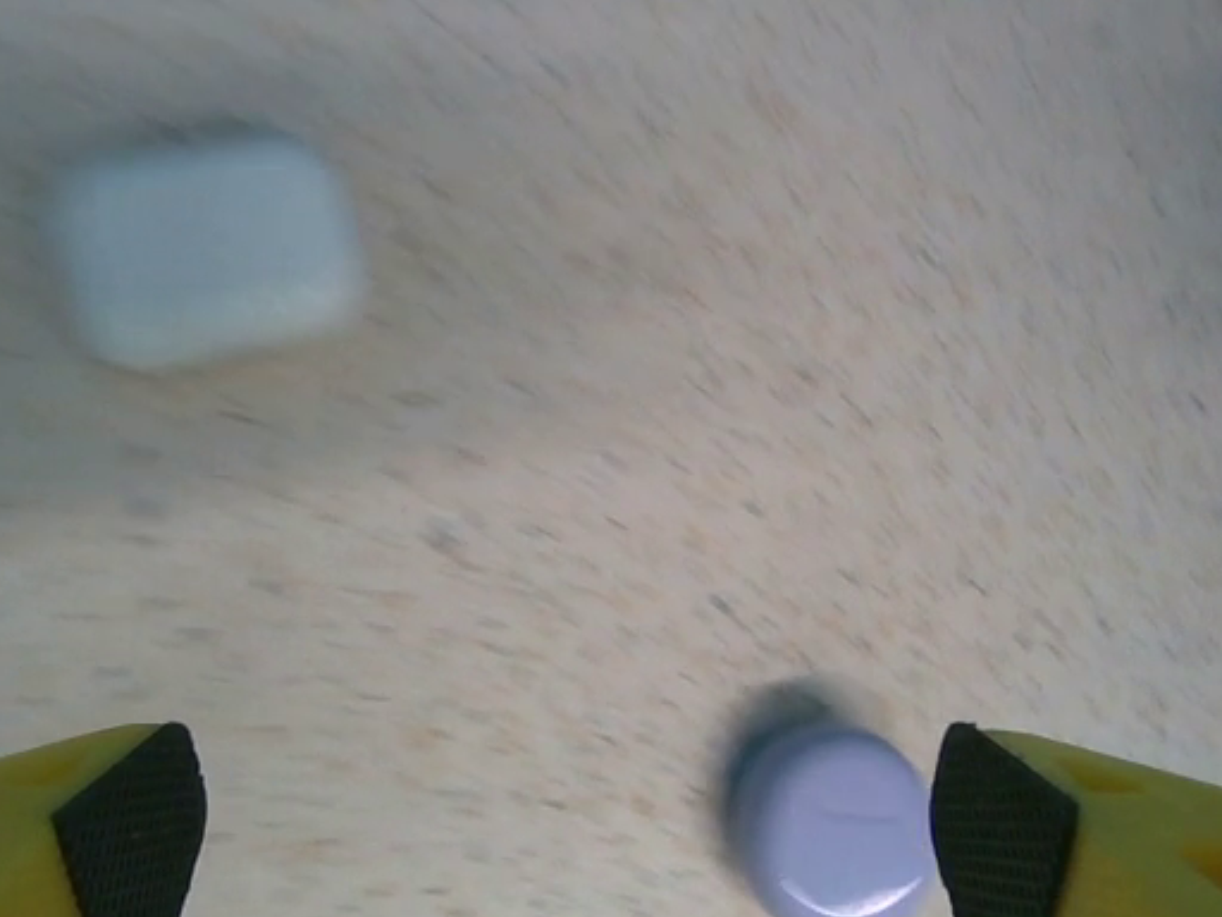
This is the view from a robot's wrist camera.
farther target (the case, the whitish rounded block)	the case
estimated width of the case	5.3 centimetres
